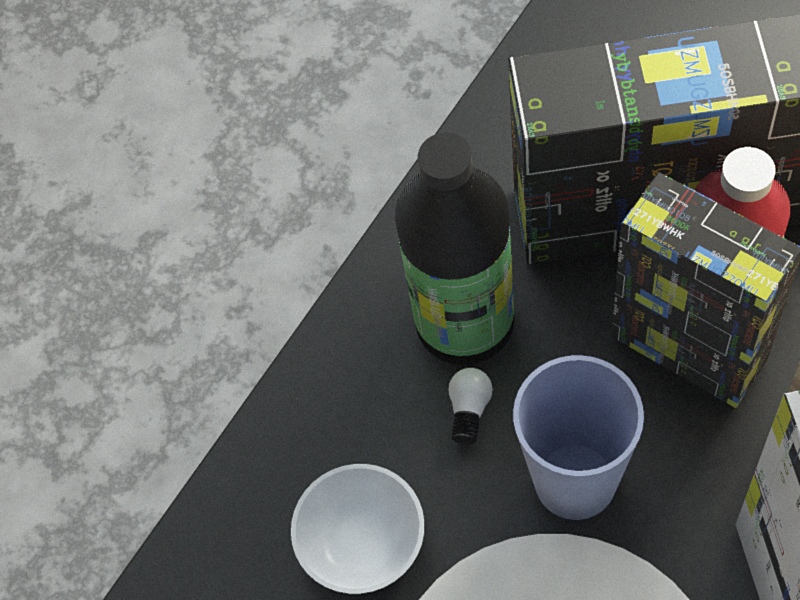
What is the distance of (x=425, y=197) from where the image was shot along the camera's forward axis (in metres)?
0.830

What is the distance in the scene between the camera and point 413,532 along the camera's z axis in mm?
915

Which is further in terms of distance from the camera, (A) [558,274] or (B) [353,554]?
(A) [558,274]

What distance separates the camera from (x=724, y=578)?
90.1 centimetres

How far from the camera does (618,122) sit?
34.12 inches

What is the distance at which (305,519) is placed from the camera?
922 mm

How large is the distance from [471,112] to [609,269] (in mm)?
163

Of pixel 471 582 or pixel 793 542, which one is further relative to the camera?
pixel 471 582

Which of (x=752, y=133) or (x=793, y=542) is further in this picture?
(x=752, y=133)

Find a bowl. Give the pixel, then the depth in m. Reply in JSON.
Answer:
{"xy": [357, 528], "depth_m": 0.933}

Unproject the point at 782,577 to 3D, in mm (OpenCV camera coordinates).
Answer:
(215, 156, 818)

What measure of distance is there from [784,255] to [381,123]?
1.303 m

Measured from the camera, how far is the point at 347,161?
2.059 meters

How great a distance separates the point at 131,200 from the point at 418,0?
1.710 feet

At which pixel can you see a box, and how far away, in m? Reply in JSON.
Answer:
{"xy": [700, 288], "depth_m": 0.845}

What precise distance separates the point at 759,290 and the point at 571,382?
12.7cm

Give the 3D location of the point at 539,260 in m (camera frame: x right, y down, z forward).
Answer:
(0.096, -0.027, 1.007)

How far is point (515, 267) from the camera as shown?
1.010m

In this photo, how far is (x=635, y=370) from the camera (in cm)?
96.8
